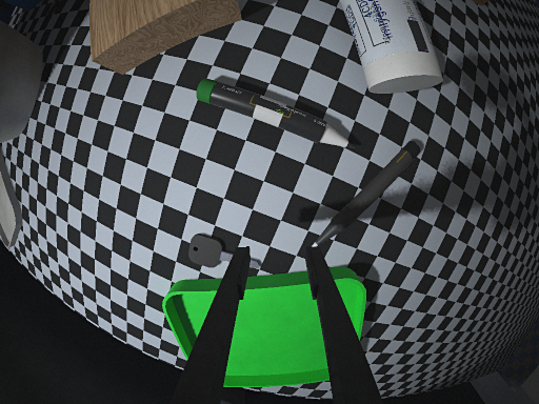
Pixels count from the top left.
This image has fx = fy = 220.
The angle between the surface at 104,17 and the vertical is 90 deg.
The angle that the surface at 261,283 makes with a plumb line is 2 deg.
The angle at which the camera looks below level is 77 deg.
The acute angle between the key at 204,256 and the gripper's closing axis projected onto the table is 17 deg.
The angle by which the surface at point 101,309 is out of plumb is 90 deg.
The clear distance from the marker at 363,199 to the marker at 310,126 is 28 mm.
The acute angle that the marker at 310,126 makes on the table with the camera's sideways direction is 21 deg.
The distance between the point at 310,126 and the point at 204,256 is 125 mm.
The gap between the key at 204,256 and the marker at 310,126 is 94 mm.
